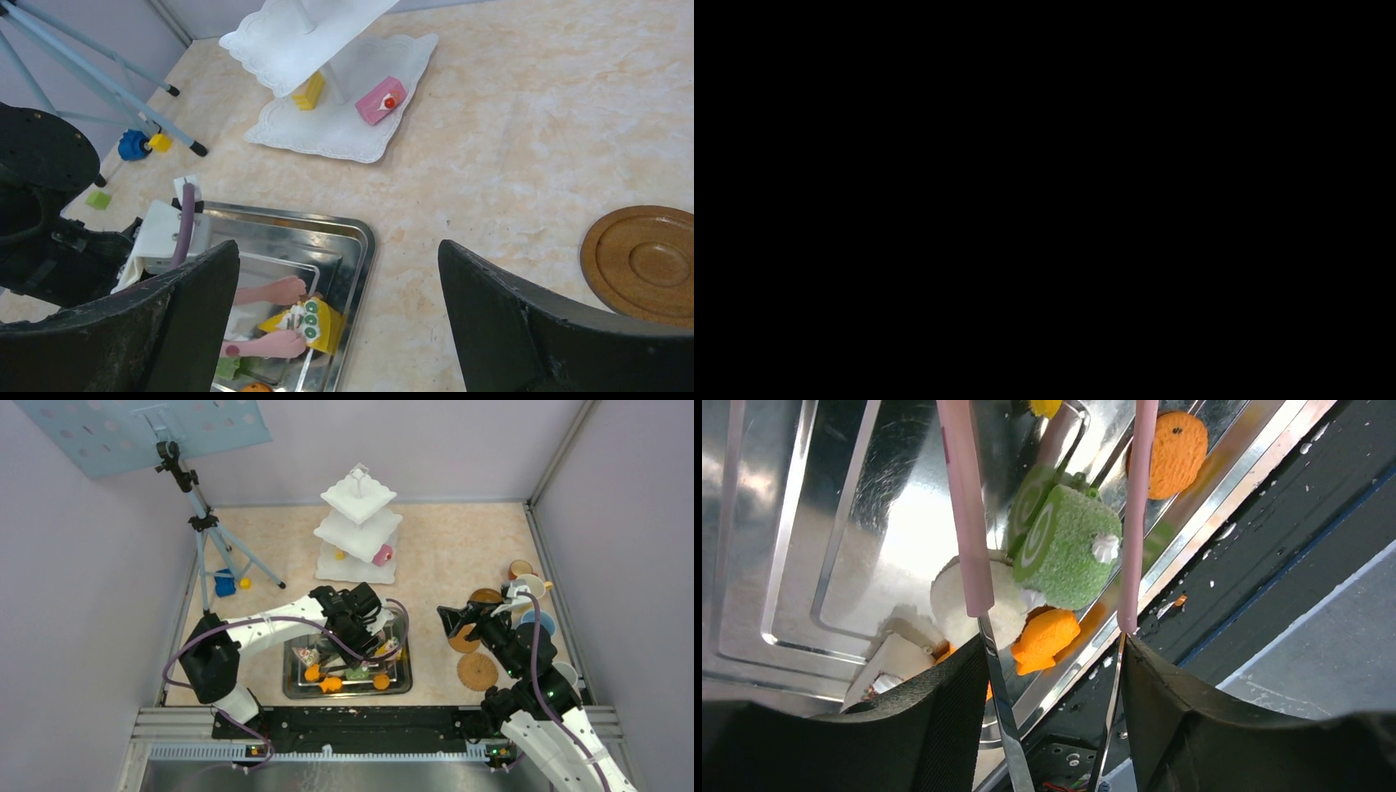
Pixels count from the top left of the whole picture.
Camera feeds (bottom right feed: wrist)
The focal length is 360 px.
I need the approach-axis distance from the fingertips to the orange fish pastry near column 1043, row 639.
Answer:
41 mm.
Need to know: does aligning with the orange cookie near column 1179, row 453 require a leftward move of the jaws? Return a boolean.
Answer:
False
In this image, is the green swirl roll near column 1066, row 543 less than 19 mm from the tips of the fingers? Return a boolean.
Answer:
False
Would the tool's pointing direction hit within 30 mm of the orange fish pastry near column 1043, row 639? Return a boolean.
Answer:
False
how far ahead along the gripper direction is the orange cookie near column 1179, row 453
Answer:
86 mm.
